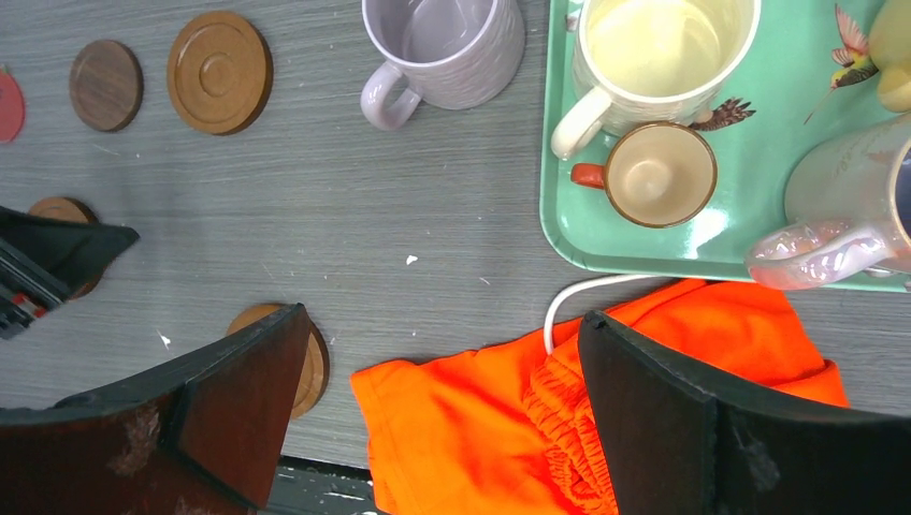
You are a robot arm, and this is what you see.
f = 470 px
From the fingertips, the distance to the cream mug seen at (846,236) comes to 21.2 cm.
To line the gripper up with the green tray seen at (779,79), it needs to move 22.6 cm to the right.
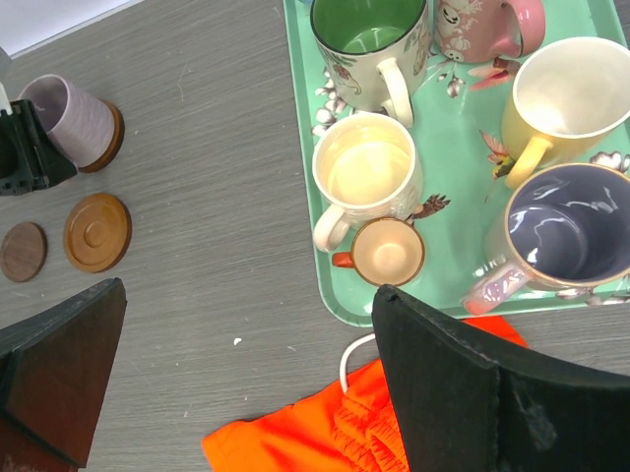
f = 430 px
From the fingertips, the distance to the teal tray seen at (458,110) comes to 39.0 cm.
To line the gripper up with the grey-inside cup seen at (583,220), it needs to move 28.1 cm to the right.
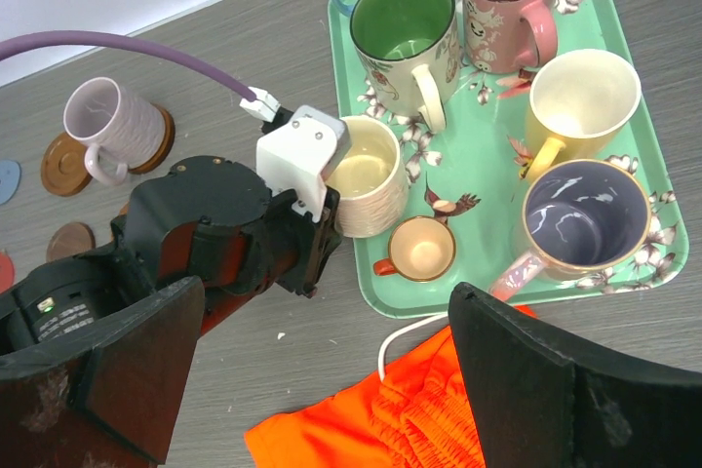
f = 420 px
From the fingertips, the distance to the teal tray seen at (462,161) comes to 36.6 cm.
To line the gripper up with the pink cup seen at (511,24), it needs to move 17.2 cm to the right.
